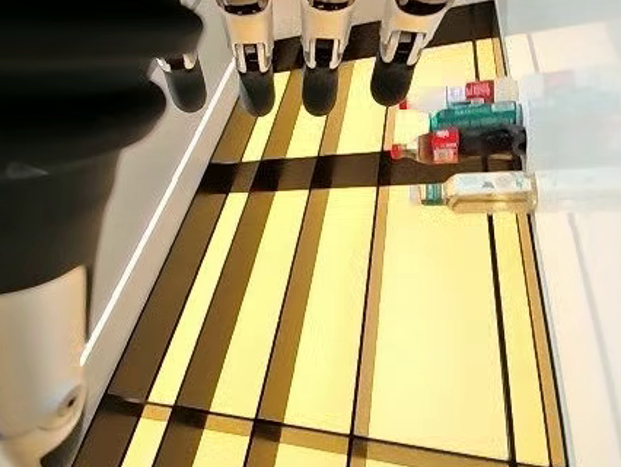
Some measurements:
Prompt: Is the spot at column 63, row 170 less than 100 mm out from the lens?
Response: Yep.

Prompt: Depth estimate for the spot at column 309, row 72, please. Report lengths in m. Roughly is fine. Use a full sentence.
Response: Looking through the camera, the spot at column 309, row 72 is about 0.19 m away.

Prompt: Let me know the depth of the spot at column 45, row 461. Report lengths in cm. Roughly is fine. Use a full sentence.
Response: The spot at column 45, row 461 appears at a camera distance of 8 cm.

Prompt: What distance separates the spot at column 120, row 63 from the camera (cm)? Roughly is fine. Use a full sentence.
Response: Measured from the camera, the spot at column 120, row 63 is 6 cm away.

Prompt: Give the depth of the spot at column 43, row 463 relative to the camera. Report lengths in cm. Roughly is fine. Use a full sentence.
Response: From where the picture was taken, the spot at column 43, row 463 is about 8 cm away.

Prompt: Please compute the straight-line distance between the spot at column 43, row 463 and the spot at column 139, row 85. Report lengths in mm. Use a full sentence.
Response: The direct distance between the spot at column 43, row 463 and the spot at column 139, row 85 works out to 66 mm.

